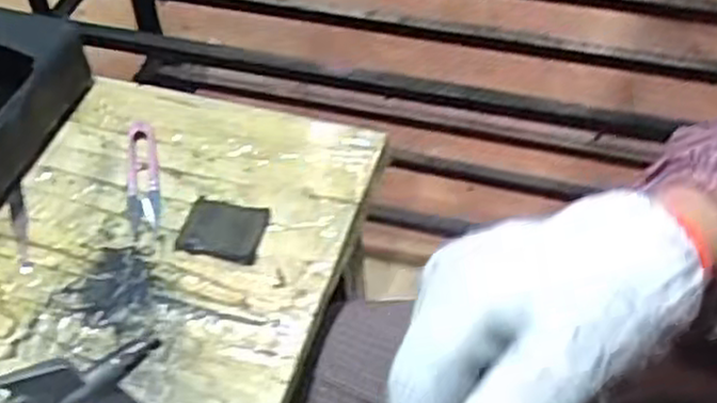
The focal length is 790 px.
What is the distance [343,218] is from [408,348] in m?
0.275

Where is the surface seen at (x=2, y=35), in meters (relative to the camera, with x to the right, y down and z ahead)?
(-0.274, -0.128, 0.587)

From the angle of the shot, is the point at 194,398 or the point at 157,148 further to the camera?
the point at 157,148

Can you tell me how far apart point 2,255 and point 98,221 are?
0.069 metres

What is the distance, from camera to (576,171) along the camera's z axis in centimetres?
118.5

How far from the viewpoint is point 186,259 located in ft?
1.729

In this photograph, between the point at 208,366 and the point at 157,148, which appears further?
the point at 157,148

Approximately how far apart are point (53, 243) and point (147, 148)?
10.4 cm

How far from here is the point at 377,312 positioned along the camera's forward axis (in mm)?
548

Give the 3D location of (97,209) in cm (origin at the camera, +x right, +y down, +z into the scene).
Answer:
(-19.0, 0.6, 56.0)

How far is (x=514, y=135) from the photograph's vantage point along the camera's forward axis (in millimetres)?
1178

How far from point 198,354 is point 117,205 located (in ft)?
0.471

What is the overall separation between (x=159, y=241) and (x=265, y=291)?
0.089m

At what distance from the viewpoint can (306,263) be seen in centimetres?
52.2

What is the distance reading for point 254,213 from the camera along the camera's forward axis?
0.544 meters

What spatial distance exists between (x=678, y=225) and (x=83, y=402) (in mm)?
276

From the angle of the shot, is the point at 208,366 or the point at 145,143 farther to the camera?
the point at 145,143

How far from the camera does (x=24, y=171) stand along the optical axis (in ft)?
1.873

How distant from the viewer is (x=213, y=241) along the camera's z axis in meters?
0.526

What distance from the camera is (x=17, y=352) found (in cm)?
48.3

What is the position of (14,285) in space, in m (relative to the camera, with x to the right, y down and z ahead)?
(-0.233, 0.057, 0.515)
